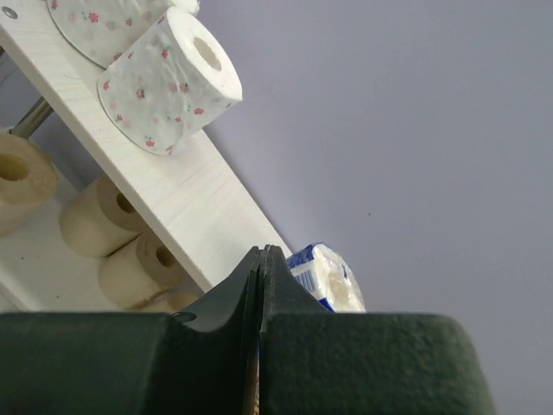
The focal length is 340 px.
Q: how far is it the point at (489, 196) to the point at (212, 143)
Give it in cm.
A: About 40.3 centimeters
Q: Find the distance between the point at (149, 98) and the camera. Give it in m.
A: About 0.340 meters
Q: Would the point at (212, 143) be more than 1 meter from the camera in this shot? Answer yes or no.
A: No
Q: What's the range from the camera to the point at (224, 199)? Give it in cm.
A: About 47.2 centimeters
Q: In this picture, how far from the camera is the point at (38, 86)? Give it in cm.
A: About 31.8 centimeters
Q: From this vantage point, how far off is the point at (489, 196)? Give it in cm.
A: About 45.0 centimeters
